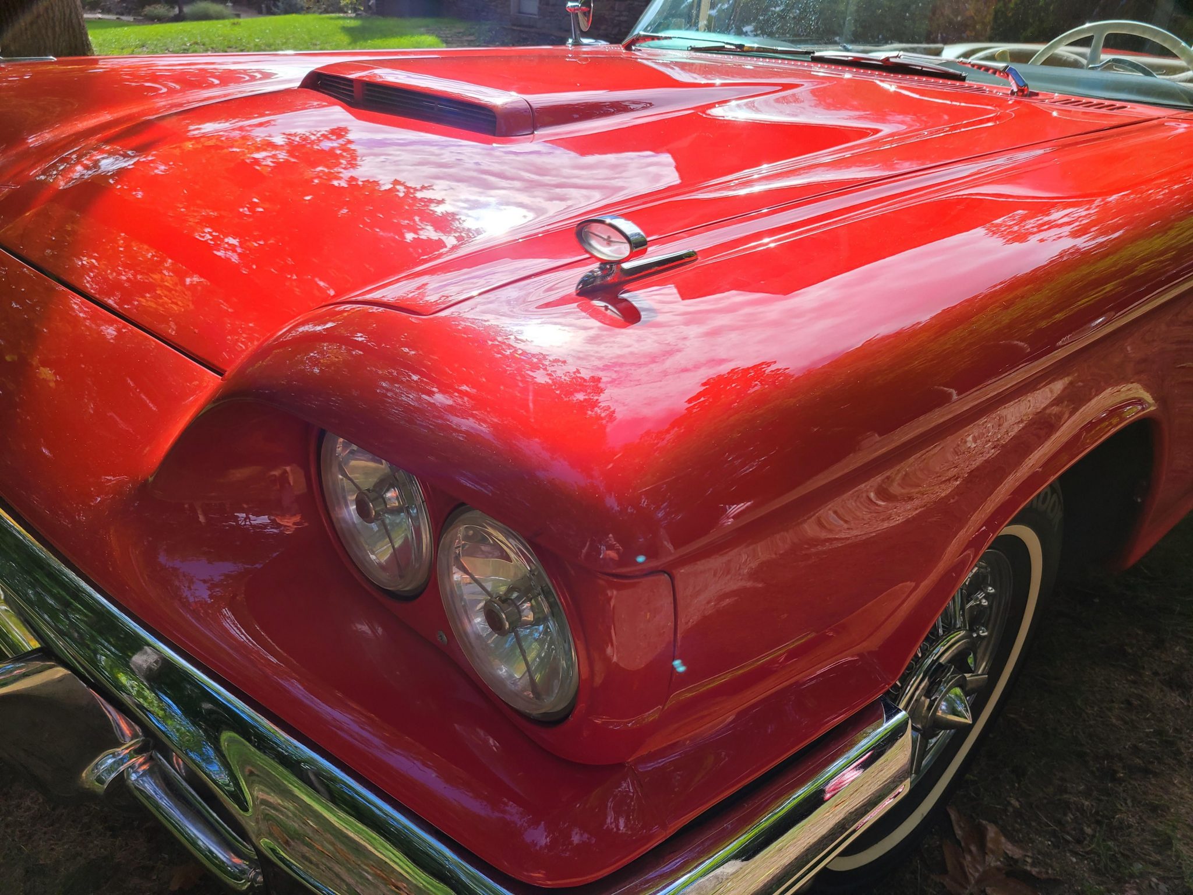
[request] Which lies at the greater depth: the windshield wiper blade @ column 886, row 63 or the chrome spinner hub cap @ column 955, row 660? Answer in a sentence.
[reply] Comparing the windshield wiper blade @ column 886, row 63 with the chrome spinner hub cap @ column 955, row 660, the object at greater depth is the windshield wiper blade.
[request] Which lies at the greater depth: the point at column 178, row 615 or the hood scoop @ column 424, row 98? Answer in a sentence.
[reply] Comparing the point at column 178, row 615 with the hood scoop @ column 424, row 98, the object at greater depth is the hood scoop @ column 424, row 98.
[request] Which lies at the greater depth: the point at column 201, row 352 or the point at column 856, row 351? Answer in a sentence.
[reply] Comparing the point at column 201, row 352 with the point at column 856, row 351, the object at greater depth is the point at column 201, row 352.
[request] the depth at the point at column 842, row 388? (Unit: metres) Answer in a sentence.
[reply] Along the camera's viewing axis, the point at column 842, row 388 is 1.29 m out.
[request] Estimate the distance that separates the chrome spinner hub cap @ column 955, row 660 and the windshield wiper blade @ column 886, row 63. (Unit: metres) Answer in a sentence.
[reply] A straight line from the chrome spinner hub cap @ column 955, row 660 to the windshield wiper blade @ column 886, row 63 would be 1.04 m long.
